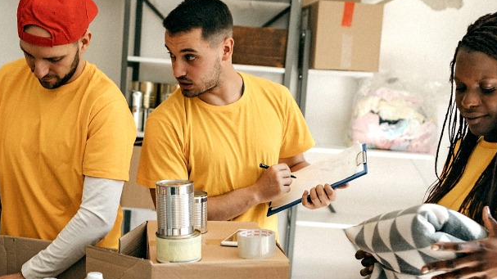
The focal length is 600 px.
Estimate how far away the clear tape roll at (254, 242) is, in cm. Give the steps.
Edge pixels: (237, 244), (276, 244)
Real span ~ 7.1 cm
Span in pixels = 276 - 237 = 39 px
Depth = focal length * real span / span in pixels = 600 * 7.1 / 39 = 109.2 cm
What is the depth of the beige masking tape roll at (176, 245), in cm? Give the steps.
Edge pixels: (155, 248), (201, 247)
Real span ~ 7.8 cm
Span in pixels = sqrt((201 - 155)**2 + (248 - 247)**2) = 46 px
Depth = focal length * real span / span in pixels = 600 * 7.8 / 46 = 101.7 cm
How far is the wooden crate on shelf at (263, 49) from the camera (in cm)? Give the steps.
Edge pixels: (234, 46), (287, 46)
Real span ~ 27.7 cm
Span in pixels = 287 - 234 = 53 px
Depth = focal length * real span / span in pixels = 600 * 27.7 / 53 = 313.6 cm
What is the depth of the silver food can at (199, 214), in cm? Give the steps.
Edge pixels: (200, 190), (200, 233)
Real span ~ 8.0 cm
Span in pixels = 233 - 190 = 43 px
Depth = focal length * real span / span in pixels = 600 * 8.0 / 43 = 111.6 cm
